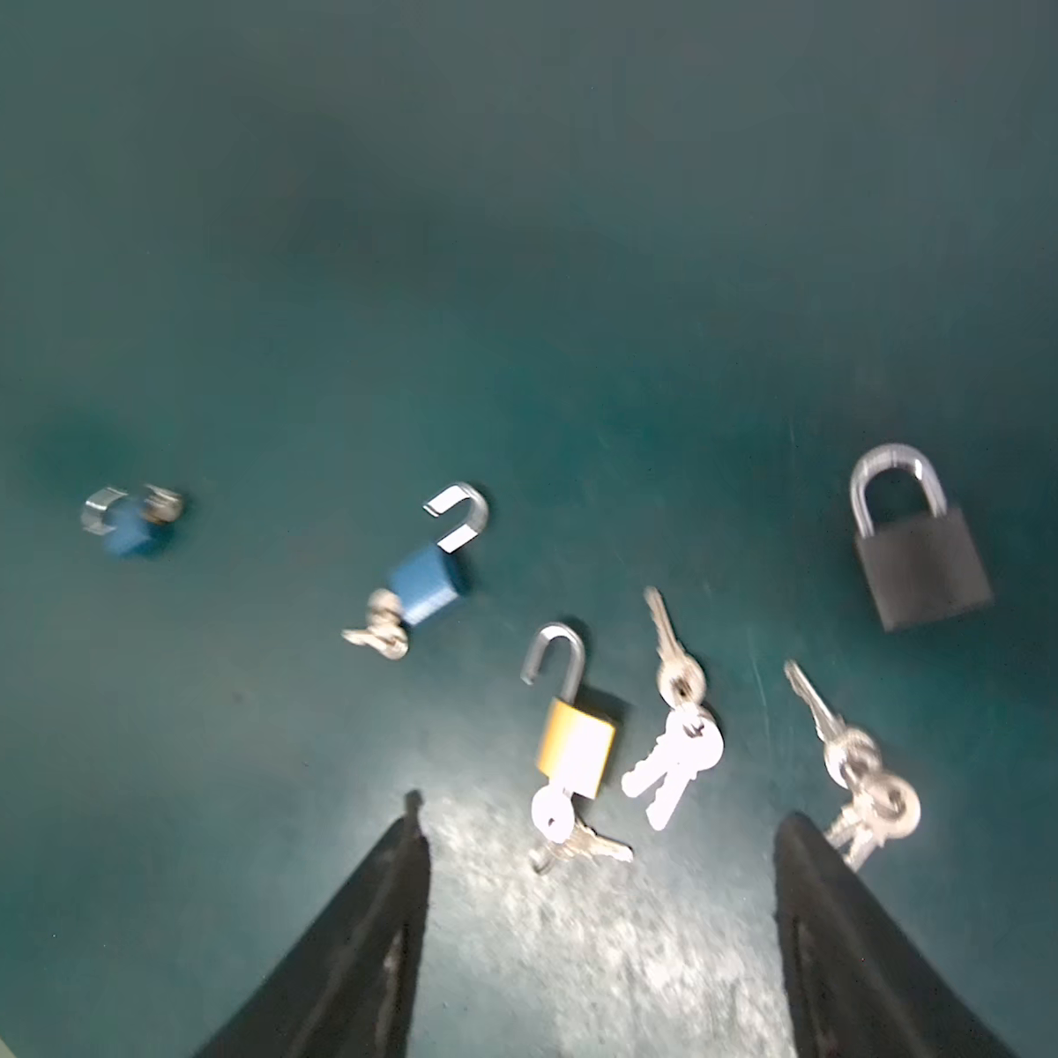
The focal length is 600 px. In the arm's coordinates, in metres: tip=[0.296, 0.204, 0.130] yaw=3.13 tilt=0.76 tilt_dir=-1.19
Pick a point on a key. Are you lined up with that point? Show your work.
Key: pixel (678, 674)
Where the gripper would land, going straight down: (713, 743)
Offset right in the image ≈ -0.011 m
Offset up in the image ≈ 0.021 m
Image right, in the arm's axes = (cos(yaw), sin(yaw)) = (cos(3.13), sin(3.13)) = (-1.000, 0.012)
Image up, in the arm's axes = (-sin(yaw), cos(yaw)) = (-0.012, -1.000)
Move = offset right × image right + offset up × image up = -0.011 × (-1.000, 0.012) + 0.021 × (-0.012, -1.000) = (0.011, -0.021) m
Target = tip + move = (0.296, 0.204) + (0.011, -0.021) = (0.307, 0.183) m
Length of the move = √(0.011² + (-0.021)²) = 0.024 m
Lined up (within 0.02 m)? 0.024 ≥ 0.02, so no
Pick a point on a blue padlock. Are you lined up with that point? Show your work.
Blue padlock: pixel (125, 519)
Where the gripper would land, going straight down: (713, 743)
Offset right in the image ≈ -0.294 m
Offset up in the image ≈ 0.093 m
Image right, in the arm's axes = (cos(yaw), sin(yaw)) = (cos(3.13), sin(3.13)) = (-1.000, 0.012)
Image up, in the arm's axes = (-sin(yaw), cos(yaw)) = (-0.012, -1.000)
Move = offset right × image right + offset up × image up = -0.294 × (-1.000, 0.012) + 0.093 × (-0.012, -1.000) = (0.293, -0.097) m
Target = tip + move = (0.296, 0.204) + (0.293, -0.097) = (0.589, 0.107) m
Length of the move = √(0.293² + (-0.097)²) = 0.309 m
Lined up (within 0.02 m)? 0.309 ≥ 0.02, so no
